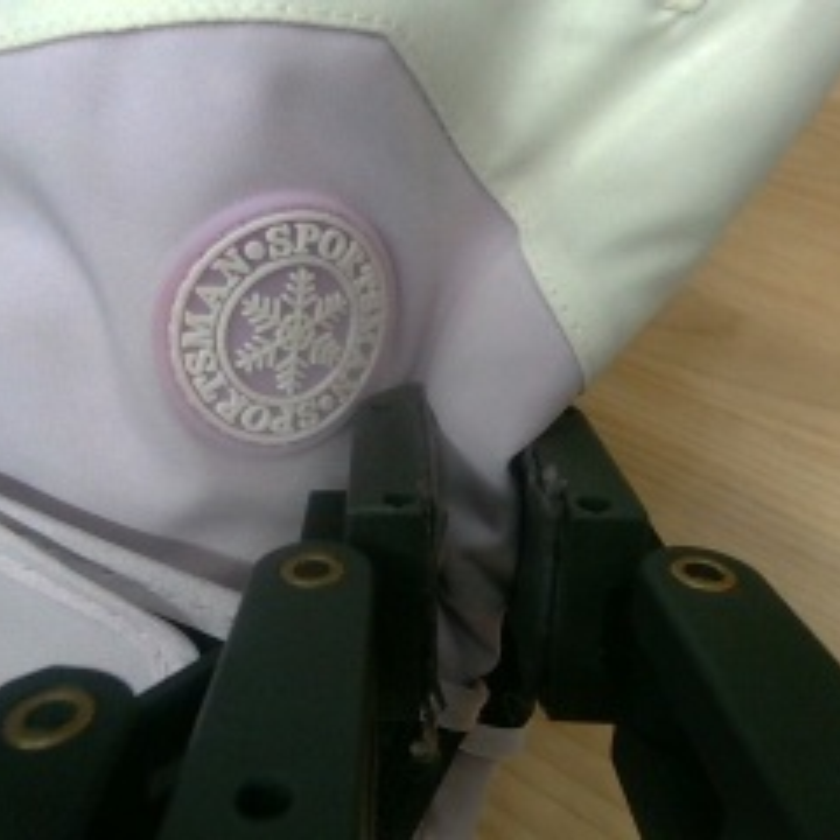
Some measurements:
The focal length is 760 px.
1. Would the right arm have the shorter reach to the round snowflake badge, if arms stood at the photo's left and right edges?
no
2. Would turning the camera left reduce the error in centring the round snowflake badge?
yes
